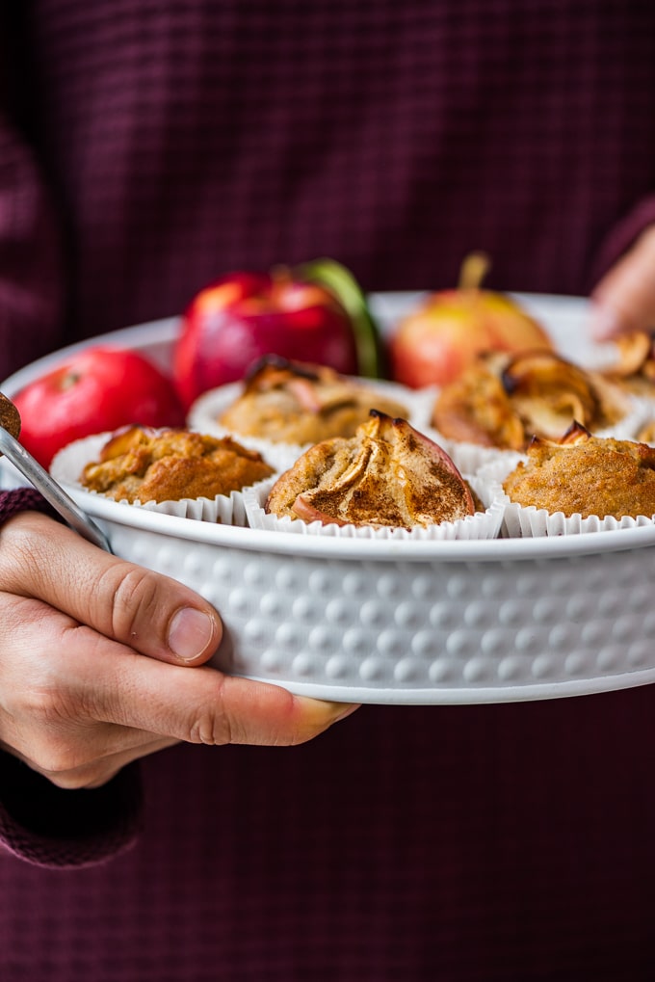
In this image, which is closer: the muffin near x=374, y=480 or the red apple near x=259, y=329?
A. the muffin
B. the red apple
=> A.
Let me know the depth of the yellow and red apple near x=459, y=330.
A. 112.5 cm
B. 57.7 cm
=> B.
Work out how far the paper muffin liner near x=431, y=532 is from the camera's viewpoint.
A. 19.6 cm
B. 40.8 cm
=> B.
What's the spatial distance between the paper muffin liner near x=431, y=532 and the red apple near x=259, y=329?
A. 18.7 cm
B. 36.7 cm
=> A.
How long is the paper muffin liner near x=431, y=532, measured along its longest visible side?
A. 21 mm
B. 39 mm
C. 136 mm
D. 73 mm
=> D.
